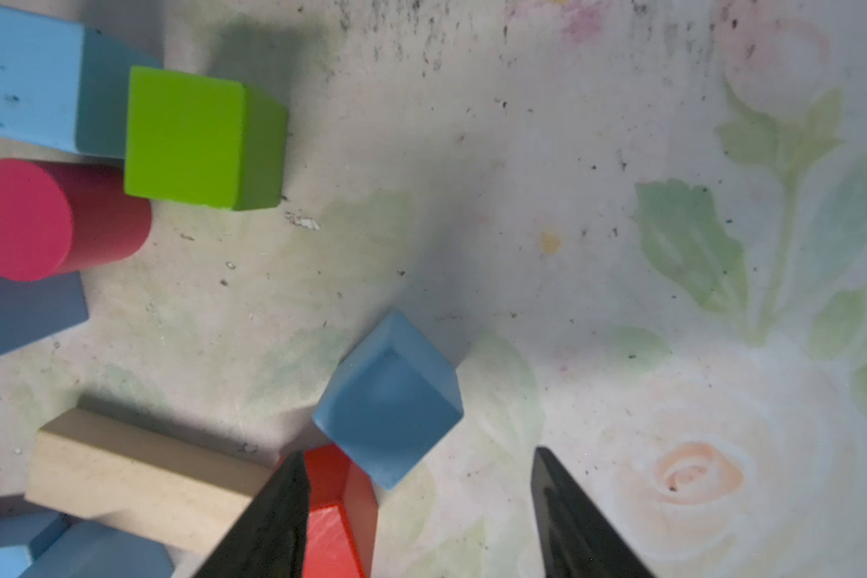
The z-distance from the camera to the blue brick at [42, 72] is 10cm.
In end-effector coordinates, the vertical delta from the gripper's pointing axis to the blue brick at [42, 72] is 8cm up.
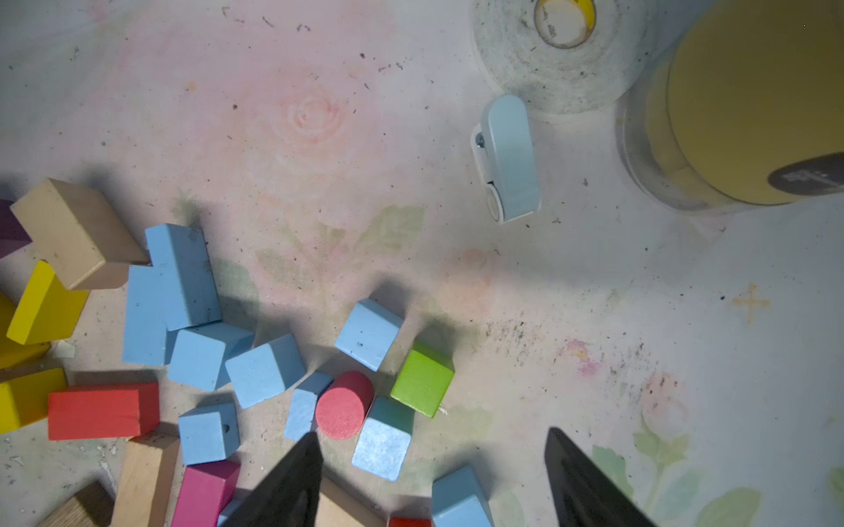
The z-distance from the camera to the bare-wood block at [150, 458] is 20cm.
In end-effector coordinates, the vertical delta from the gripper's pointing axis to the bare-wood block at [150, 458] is 10cm down.
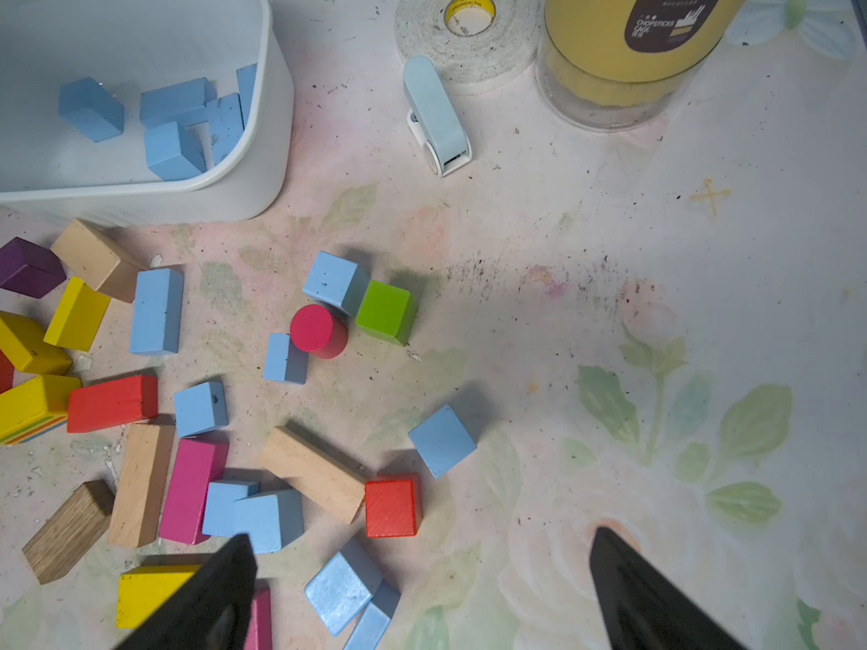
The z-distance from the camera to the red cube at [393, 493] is 21cm.
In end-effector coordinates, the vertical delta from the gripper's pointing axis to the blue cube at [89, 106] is 11cm up.
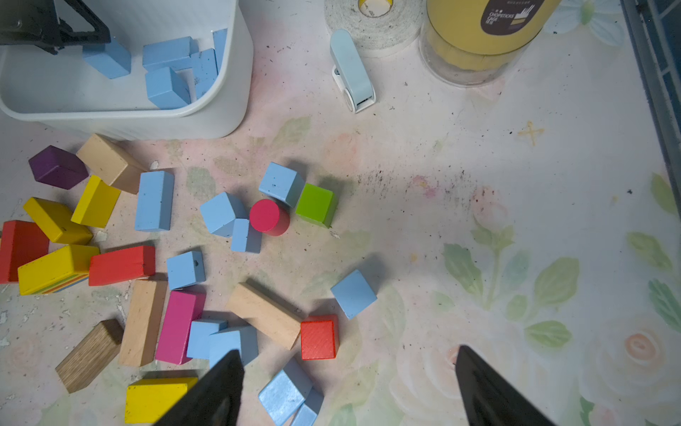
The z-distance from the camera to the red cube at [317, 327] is 21cm.
